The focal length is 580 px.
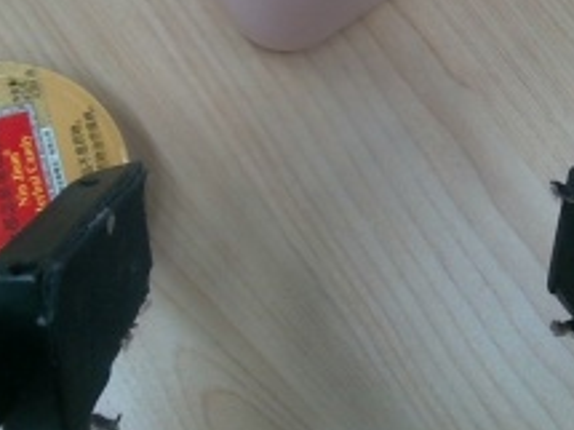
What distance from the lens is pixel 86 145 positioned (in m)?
0.156

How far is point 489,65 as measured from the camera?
20.4 cm

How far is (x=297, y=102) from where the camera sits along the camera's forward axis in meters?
0.191

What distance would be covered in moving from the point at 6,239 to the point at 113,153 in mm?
35

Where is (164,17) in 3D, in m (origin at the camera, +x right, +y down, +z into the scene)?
(-0.040, -0.065, 0.187)

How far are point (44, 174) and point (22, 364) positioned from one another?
0.310 feet

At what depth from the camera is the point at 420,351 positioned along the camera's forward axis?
0.616ft

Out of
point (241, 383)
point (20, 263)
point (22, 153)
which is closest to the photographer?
point (20, 263)

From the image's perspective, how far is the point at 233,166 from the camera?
7.29 inches

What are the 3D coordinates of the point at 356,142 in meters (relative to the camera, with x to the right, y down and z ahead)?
(0.023, -0.024, 0.193)

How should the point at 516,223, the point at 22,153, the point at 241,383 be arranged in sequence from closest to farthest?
1. the point at 22,153
2. the point at 241,383
3. the point at 516,223

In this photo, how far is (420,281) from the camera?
19.0 centimetres

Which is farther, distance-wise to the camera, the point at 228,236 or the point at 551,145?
the point at 551,145

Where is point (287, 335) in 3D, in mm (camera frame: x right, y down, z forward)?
(0, 37, 182)

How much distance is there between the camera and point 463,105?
200 millimetres

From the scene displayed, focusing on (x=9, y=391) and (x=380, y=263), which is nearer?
(x=9, y=391)

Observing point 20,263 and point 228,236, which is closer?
point 20,263

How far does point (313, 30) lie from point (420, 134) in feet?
0.175

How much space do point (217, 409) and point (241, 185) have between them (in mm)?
68

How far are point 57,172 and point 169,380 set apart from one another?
0.069 m

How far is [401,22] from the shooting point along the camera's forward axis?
0.200 metres

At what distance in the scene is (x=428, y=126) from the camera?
0.197 m
